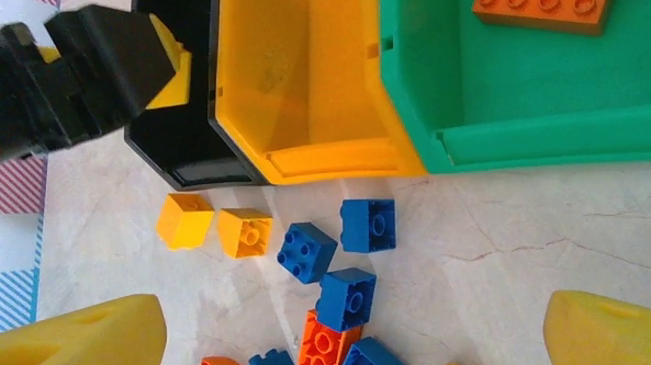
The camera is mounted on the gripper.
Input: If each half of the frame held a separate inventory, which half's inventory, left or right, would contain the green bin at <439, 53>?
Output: right
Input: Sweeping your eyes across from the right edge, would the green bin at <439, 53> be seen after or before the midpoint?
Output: before
